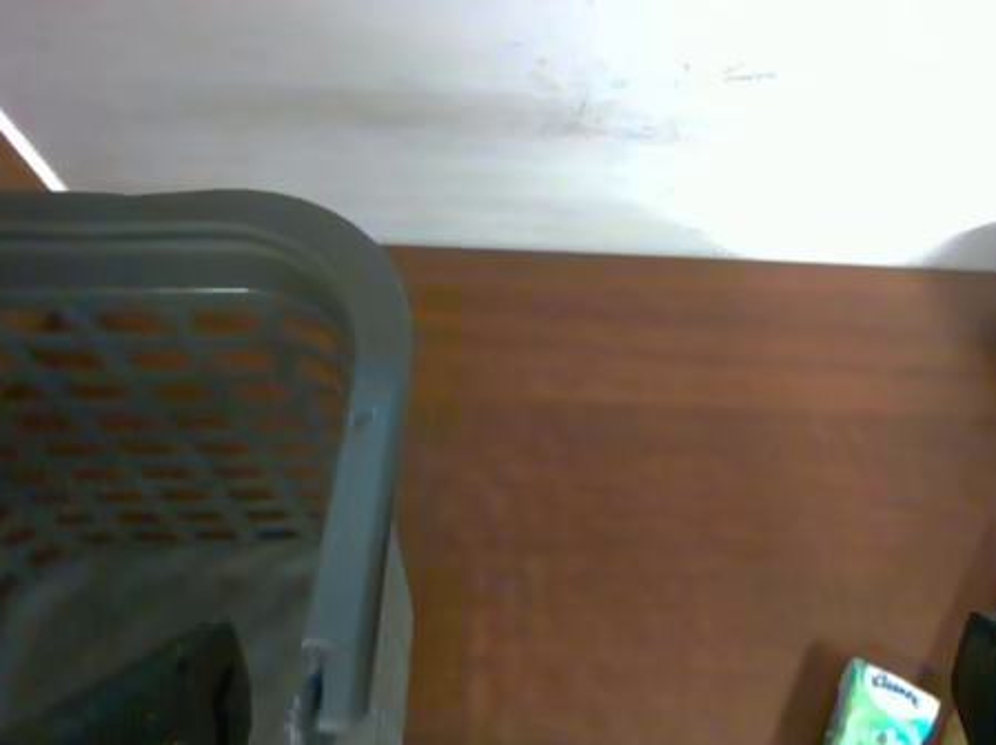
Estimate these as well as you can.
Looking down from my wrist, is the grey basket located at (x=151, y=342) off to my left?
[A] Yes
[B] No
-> [A]
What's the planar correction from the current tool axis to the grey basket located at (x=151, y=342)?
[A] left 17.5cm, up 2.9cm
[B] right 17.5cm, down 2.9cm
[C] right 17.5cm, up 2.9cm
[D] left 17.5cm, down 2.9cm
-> [D]
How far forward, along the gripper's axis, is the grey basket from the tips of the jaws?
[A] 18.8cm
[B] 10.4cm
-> [A]
